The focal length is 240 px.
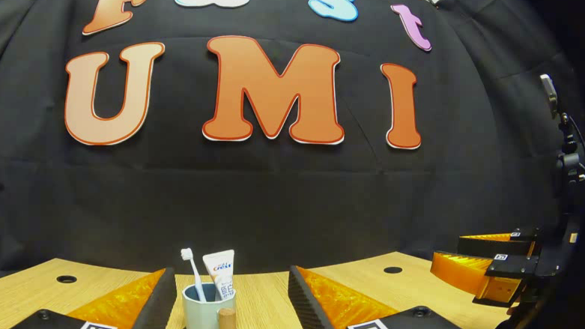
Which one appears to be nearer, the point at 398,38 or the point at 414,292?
the point at 414,292

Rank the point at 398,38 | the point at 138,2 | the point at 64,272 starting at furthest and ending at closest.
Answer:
the point at 398,38 → the point at 138,2 → the point at 64,272

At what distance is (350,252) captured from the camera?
0.697 meters

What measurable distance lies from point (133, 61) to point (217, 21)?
286mm

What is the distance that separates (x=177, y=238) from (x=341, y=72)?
723mm

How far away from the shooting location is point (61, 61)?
419 mm

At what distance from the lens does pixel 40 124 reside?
392 mm

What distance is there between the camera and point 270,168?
617 millimetres

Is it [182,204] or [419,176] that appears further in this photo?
[419,176]

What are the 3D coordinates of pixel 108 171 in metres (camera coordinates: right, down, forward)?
(-0.466, 0.018, 0.483)

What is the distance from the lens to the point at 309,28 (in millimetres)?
662

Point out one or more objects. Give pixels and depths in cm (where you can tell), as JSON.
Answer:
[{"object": "cup", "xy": [207, 322], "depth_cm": 26.8}, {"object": "white toothbrush", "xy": [192, 272]}, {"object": "white toothpaste", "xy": [221, 272], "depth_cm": 30.7}]

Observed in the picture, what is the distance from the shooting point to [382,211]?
0.730 meters

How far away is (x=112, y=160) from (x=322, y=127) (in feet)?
1.888

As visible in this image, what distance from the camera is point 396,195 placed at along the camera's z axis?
0.746 meters

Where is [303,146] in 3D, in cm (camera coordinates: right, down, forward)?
(3.1, -5.4, 64.5)

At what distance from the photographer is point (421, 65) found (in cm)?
81.2

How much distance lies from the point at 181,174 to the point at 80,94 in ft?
1.335
